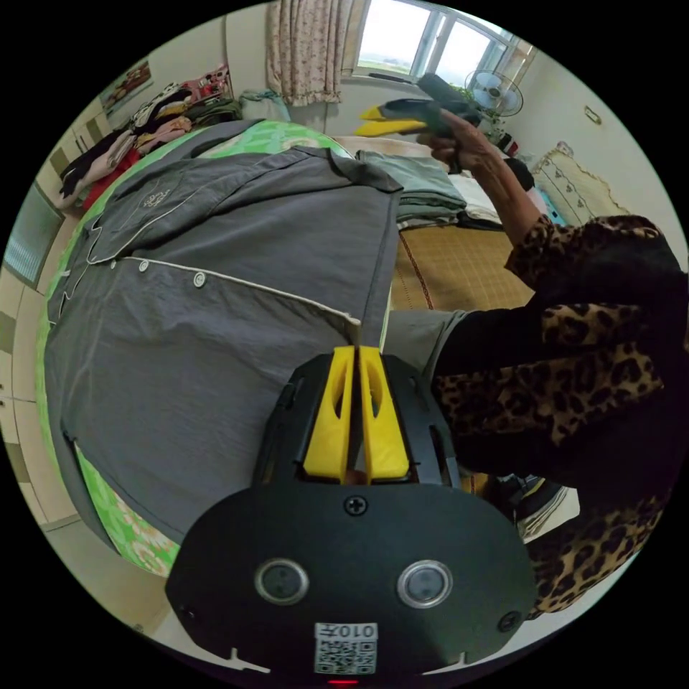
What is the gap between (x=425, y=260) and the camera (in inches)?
30.54

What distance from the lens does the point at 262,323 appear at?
0.586 ft

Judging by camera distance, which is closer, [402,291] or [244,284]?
[244,284]

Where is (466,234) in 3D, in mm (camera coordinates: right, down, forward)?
(615, -606, 826)

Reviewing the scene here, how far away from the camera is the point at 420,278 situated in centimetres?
76.0

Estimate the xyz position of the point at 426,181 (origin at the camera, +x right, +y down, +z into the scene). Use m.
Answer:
(0.324, -0.690, 0.604)

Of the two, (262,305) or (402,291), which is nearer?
(262,305)

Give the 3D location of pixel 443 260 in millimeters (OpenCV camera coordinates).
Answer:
(433, -410, 785)

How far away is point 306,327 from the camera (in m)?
0.18

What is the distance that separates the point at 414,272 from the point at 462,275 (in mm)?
247

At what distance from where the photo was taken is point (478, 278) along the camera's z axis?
0.79 meters

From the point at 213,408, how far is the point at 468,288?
96.8 cm

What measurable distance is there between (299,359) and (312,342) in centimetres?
1.9

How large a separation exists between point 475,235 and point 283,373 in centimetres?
117.8

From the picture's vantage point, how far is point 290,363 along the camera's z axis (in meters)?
0.17

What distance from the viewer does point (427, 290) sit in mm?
753

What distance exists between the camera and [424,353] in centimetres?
40.6

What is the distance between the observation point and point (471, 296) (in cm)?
77.2

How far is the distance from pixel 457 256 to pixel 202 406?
1040mm

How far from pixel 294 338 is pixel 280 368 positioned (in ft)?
0.10
